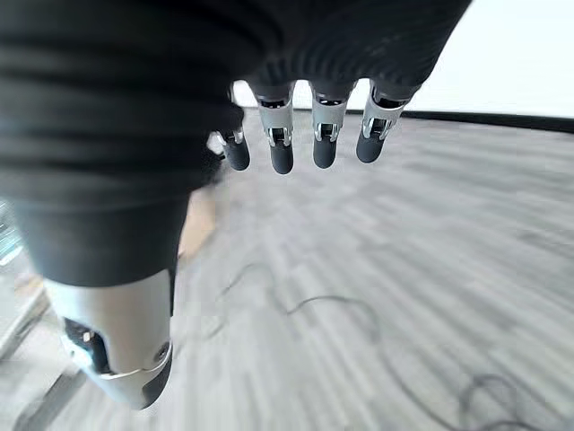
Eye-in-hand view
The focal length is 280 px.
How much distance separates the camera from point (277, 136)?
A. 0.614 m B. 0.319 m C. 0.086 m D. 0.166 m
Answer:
D
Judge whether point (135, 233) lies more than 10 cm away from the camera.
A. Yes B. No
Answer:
B
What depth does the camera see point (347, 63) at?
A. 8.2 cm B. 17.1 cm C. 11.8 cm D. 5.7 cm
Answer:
A
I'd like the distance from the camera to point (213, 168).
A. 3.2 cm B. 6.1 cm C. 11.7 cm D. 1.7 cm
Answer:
B
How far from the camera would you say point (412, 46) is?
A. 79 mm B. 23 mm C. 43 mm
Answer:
A
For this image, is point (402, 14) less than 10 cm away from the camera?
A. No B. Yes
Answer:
B
